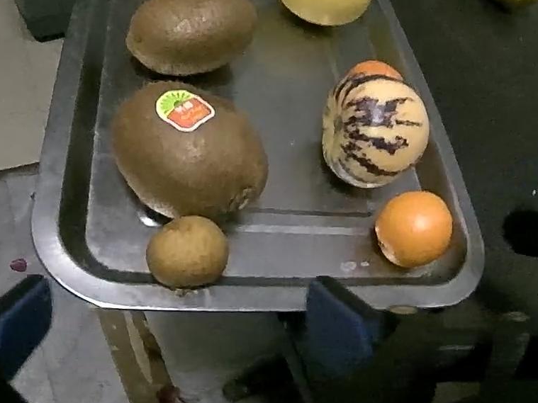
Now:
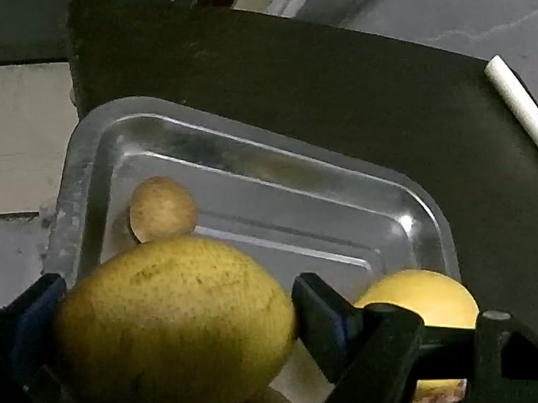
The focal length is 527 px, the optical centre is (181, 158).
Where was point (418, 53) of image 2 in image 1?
out of view
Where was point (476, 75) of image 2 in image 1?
out of view
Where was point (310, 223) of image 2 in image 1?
out of view
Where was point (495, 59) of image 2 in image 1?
out of view
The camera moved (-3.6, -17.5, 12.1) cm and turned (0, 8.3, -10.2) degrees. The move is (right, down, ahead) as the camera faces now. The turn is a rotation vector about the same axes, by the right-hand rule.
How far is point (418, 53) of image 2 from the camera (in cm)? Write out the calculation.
In image 1: out of view, so can't triangulate
Estimated depth: about 39.8 cm
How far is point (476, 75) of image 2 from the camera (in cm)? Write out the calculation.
In image 1: out of view, so can't triangulate
Estimated depth: about 42.5 cm
